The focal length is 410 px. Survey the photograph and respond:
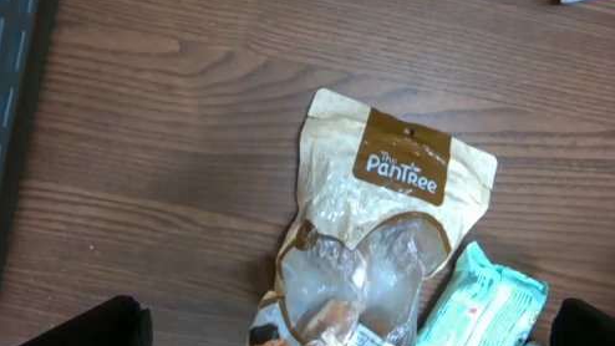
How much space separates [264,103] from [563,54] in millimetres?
248

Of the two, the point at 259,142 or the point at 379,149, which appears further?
the point at 259,142

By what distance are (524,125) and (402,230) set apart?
0.142 m

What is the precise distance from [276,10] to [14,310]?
0.299 metres

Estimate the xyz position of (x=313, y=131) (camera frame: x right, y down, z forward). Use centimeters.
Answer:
(0.5, -3.1, 29.9)

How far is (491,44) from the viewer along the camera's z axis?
12.46 inches

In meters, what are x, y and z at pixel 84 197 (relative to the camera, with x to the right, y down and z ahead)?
(-0.166, 0.018, 0.314)

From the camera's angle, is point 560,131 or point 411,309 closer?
point 411,309

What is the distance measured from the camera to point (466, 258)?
29.4cm

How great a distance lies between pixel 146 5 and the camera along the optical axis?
1.030 feet

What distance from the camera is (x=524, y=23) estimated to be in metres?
0.317

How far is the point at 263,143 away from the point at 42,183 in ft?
0.540

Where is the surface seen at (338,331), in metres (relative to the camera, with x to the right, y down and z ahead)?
(0.022, 0.114, 0.288)

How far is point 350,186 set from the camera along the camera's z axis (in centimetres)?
28.0

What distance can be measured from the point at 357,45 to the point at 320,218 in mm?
139

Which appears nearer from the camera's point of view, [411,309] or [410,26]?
[411,309]

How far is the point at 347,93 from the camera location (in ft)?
1.034

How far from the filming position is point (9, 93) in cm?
26.3

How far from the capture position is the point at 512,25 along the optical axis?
0.317m

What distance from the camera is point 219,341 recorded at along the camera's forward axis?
0.314m

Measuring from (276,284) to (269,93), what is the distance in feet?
0.469
